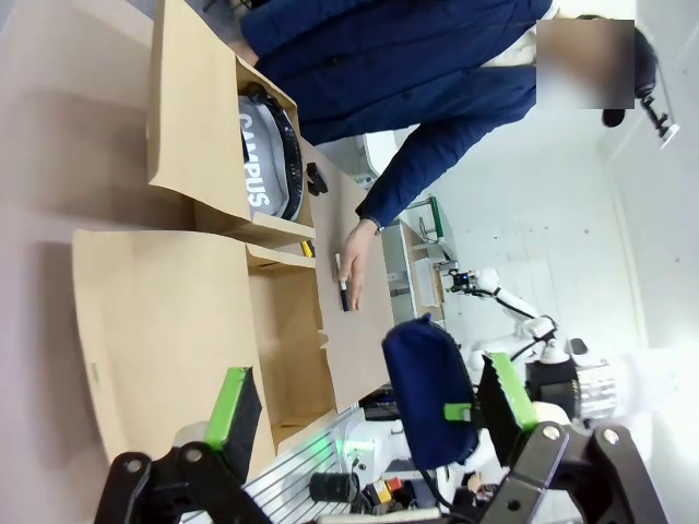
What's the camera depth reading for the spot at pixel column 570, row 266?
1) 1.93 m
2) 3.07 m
2) 3.07 m
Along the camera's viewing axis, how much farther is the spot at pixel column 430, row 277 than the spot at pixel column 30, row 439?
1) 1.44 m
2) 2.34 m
2) 2.34 m
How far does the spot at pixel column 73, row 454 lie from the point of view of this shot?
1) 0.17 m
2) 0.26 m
2) 0.26 m
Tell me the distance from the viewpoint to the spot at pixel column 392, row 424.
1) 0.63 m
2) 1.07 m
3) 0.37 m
2) 1.07 m
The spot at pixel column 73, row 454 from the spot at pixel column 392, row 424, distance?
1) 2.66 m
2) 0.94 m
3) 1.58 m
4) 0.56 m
2) 0.94 m
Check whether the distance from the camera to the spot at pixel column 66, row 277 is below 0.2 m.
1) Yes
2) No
2) No
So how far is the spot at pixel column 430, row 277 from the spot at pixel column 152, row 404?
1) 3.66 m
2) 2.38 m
2) 2.38 m
